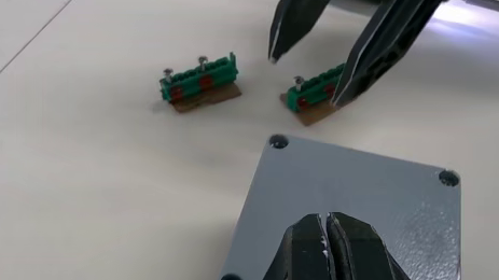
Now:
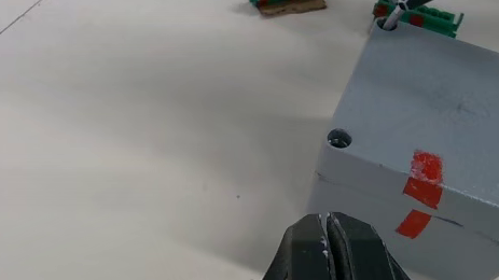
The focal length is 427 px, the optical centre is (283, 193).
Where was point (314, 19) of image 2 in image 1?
[229, 109]
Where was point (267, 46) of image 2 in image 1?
[183, 146]
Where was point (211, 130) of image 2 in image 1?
[128, 249]
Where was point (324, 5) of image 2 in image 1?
[239, 92]
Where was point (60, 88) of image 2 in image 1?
out of view
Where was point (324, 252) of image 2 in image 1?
on the gripper
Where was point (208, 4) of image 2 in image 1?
[122, 106]
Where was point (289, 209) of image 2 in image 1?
out of view
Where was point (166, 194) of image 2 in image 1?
out of view
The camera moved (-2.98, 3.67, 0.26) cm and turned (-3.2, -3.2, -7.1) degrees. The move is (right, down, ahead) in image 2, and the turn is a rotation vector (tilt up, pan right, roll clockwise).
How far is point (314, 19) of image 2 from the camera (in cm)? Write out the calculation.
In image 1: (229, 109)
Lens distortion: small
With the camera's turn undone = (229, 109) rotated by (3.2, 3.2, 7.1) degrees = (265, 80)
Shift in y = 80 - 19 = 61 px
Pixels from centre = 80 - 193 = -113 px
Depth = (focal length * move down - pixels from centre * move ahead) / shift = (427 * 3.67 - (-113) * 0.26) / 61 = (1567.09 - (-29.38)) / 61 = 1596.47 / 61 = 26.2 cm
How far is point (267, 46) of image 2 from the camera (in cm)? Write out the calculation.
In image 1: (183, 146)
Lens distortion: small
With the camera's turn undone = (183, 146) rotated by (3.2, 3.2, 7.1) degrees = (215, 112)
Shift in y = 112 - 46 = 66 px
Pixels from centre = 112 - 193 = -81 px
Depth = (focal length * move down - pixels from centre * move ahead) / shift = (427 * 3.67 - (-81) * 0.26) / 66 = (1567.09 - (-21.06)) / 66 = 1588.15 / 66 = 24.1 cm
